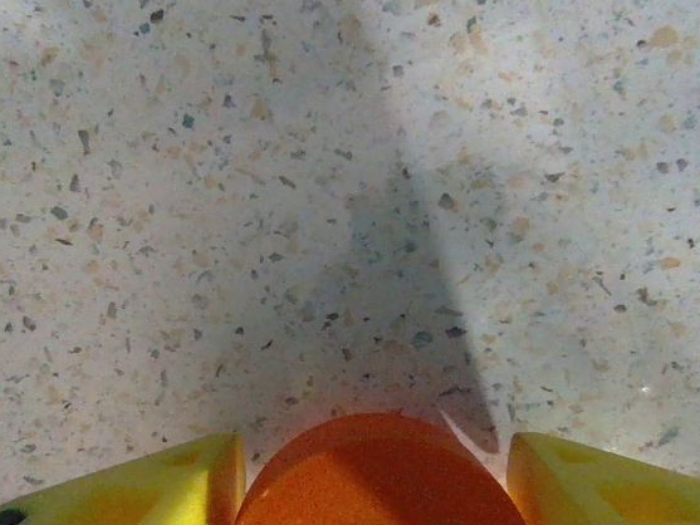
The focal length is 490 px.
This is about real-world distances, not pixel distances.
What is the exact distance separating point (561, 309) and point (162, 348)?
7.9 cm

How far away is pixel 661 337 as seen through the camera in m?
0.087

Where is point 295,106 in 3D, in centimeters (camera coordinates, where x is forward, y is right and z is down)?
(9.3, -1.0, -2.9)

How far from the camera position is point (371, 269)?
0.094 meters

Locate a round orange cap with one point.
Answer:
(378,486)

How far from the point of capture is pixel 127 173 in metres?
0.099

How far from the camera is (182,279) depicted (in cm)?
9.9

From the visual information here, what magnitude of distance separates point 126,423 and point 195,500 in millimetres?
43

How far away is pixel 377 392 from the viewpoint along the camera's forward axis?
0.095m

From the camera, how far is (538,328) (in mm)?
90

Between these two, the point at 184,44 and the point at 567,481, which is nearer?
the point at 567,481

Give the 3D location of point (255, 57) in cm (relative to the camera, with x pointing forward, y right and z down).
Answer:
(9.3, -1.7, -3.8)

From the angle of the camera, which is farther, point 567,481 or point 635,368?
point 635,368

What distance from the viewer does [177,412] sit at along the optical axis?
10.2 cm

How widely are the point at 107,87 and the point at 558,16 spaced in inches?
3.34

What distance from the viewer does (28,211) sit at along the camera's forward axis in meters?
0.102

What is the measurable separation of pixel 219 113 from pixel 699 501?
3.88 inches
